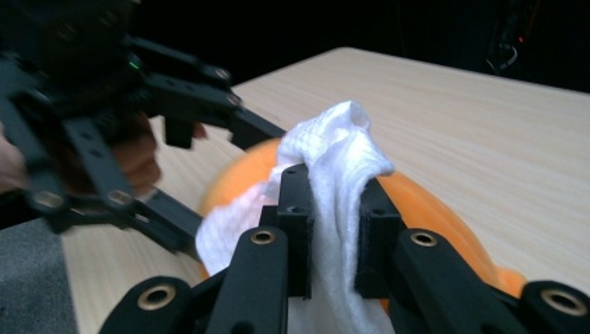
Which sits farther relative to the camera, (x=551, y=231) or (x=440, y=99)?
(x=440, y=99)

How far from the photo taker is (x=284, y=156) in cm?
11.1

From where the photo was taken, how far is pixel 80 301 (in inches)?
9.13

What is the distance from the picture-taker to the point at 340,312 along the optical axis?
3.06 inches

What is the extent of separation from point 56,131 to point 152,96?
46mm

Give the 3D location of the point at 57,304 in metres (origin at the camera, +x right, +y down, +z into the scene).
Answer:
(-0.797, 0.462, 1.011)

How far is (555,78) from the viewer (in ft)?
4.881

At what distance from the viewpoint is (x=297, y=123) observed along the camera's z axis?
0.424 metres

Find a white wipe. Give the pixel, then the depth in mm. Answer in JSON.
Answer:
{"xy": [334, 160], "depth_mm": 89}

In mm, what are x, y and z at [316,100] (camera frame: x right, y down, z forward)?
(35, -104, 477)

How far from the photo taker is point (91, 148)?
0.125 metres

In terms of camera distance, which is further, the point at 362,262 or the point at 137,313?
the point at 362,262

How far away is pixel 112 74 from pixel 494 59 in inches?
74.22

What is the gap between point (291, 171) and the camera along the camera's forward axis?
95 mm

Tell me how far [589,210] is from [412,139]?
166 millimetres

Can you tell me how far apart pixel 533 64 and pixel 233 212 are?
6.769 feet

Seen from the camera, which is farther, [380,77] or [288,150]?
[380,77]

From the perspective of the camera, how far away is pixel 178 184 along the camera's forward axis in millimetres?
342
